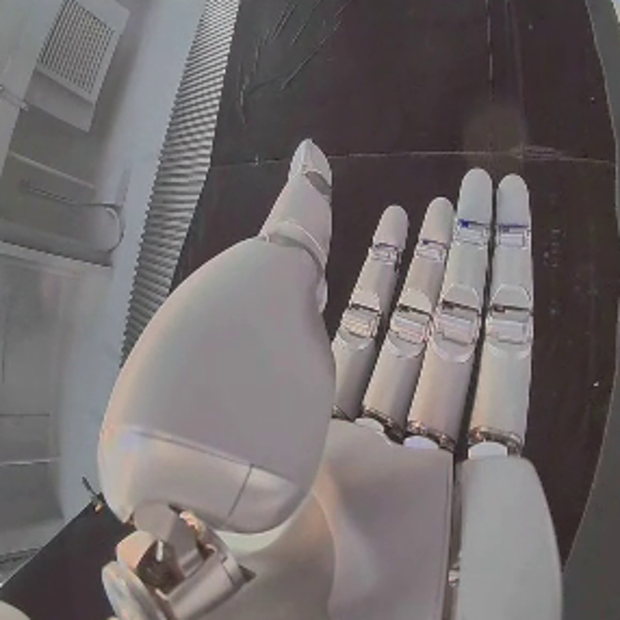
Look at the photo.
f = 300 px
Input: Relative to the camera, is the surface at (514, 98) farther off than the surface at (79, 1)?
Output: no
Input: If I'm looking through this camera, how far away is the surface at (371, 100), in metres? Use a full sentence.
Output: From the viewpoint of this photo, the surface at (371, 100) is 0.77 m away.
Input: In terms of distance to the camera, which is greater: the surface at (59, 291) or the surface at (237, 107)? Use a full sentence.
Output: Of the two, the surface at (59, 291) and the surface at (237, 107), the farther is the surface at (59, 291).
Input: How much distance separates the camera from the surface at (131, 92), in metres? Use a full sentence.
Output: The surface at (131, 92) has a depth from the camera of 1.63 m.
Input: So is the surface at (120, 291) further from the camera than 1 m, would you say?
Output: yes
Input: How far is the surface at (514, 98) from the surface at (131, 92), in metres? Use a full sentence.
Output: The surface at (131, 92) lies at a distance from the surface at (514, 98) of about 2.27 m.
